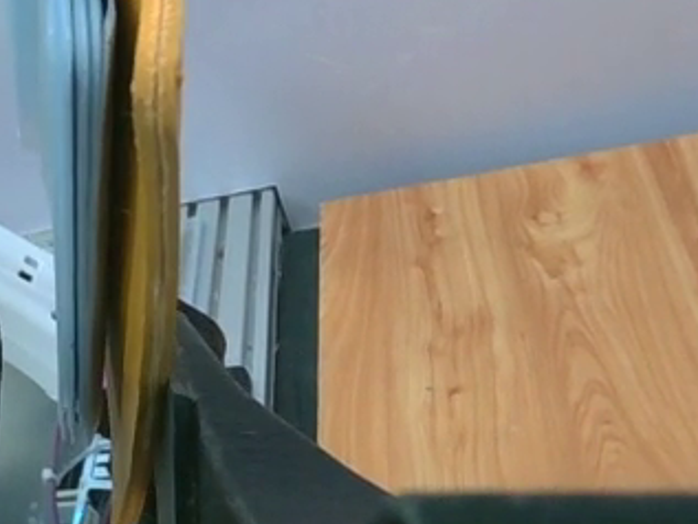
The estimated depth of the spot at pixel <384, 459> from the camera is 0.610 m.
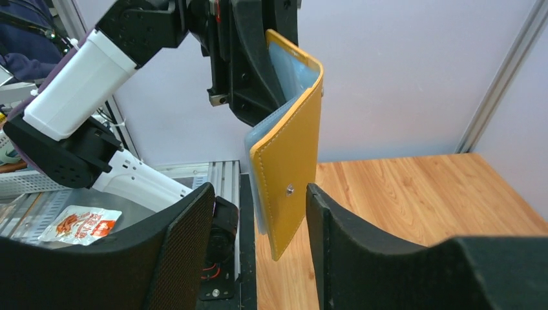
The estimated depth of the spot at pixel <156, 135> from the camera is 0.774 m.
